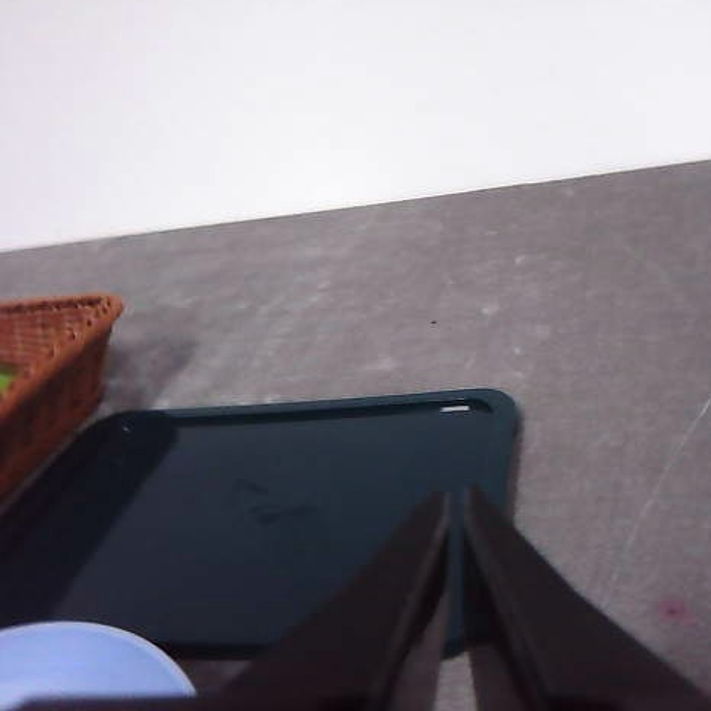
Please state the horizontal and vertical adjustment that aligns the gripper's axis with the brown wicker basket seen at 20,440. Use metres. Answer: Move 0.240m left and 0.117m down.
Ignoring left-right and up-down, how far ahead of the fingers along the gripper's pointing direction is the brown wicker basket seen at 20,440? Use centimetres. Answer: About 23.5cm, forward only.
